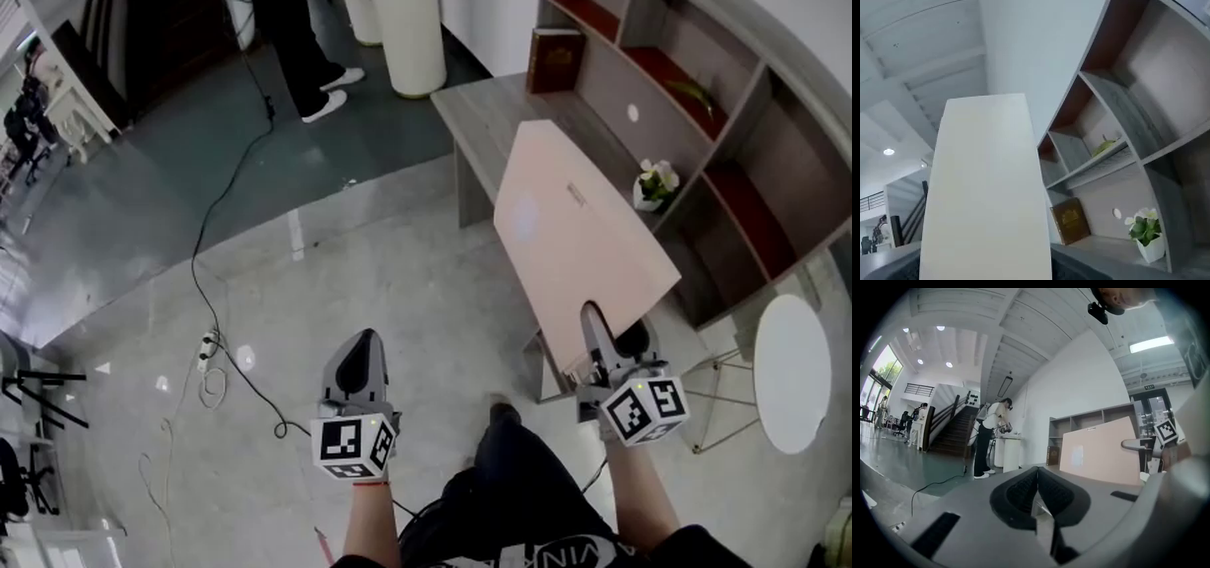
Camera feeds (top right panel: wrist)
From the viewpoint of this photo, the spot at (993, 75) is 1.69 meters away.
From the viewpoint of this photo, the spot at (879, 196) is 4.00 meters away.
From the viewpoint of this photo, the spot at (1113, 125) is 0.52 meters away.
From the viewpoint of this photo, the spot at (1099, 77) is 0.42 meters away.
